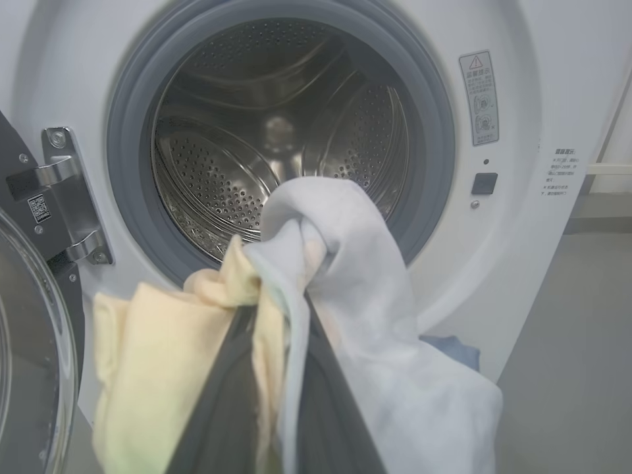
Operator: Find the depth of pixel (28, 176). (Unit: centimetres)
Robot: ~22.8 centimetres
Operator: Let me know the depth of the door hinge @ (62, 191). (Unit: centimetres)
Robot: ~25.8 centimetres
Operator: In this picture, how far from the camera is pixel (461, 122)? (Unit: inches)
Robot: ~12.0 inches
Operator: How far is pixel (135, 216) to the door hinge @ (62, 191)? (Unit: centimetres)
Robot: ~6.4 centimetres
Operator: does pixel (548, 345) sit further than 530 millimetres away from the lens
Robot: yes
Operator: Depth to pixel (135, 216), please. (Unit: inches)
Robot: ~11.8 inches
